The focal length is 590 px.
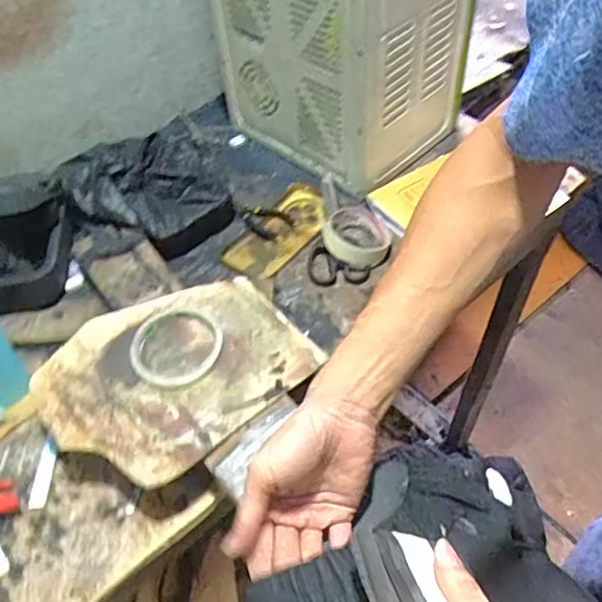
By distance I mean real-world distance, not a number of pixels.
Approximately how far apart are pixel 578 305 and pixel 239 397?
169.9cm

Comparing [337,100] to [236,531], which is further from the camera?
[337,100]

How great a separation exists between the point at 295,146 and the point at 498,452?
106.6 centimetres

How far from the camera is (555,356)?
5.916 feet

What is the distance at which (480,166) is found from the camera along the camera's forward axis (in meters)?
0.453

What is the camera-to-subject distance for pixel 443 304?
46.1 cm

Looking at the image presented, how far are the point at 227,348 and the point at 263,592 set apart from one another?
25.5 centimetres

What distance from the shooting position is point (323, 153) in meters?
0.851

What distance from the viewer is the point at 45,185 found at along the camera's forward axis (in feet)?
2.388

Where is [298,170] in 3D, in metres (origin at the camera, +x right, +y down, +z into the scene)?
(-0.003, -0.203, 0.922)

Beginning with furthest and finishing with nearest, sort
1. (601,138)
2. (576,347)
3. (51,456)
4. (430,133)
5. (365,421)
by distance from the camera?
(576,347) → (430,133) → (51,456) → (365,421) → (601,138)

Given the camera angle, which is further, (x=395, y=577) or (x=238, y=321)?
(x=238, y=321)

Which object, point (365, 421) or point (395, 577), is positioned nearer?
point (395, 577)

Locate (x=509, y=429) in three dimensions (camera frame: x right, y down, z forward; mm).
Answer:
(572, 353, 1623)

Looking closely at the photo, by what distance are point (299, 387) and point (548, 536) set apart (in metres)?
1.156

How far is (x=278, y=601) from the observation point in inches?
15.81

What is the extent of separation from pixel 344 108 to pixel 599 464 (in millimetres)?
1278

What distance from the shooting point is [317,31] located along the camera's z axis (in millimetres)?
744

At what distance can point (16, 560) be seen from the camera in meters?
0.541

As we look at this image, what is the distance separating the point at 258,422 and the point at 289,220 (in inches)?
14.33

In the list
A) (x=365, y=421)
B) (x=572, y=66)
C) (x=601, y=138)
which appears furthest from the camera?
(x=365, y=421)

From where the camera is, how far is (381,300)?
465 millimetres

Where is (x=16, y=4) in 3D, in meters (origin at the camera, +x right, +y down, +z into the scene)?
(-0.391, -0.407, 0.813)
